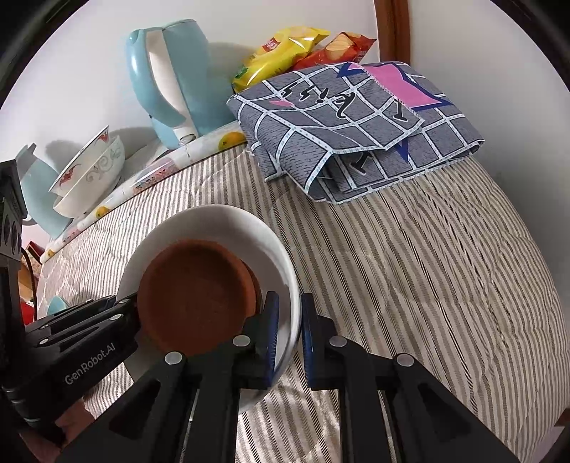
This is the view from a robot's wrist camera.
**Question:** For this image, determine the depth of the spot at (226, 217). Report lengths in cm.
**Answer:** about 12.4 cm

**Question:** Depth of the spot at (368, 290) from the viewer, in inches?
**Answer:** about 5.8 in

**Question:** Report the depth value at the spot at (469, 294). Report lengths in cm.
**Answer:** about 12.7 cm

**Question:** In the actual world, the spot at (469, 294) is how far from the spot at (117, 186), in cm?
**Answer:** about 52.5 cm

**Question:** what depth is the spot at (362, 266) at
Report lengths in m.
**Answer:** about 0.159 m

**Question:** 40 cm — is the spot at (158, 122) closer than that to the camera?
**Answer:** yes

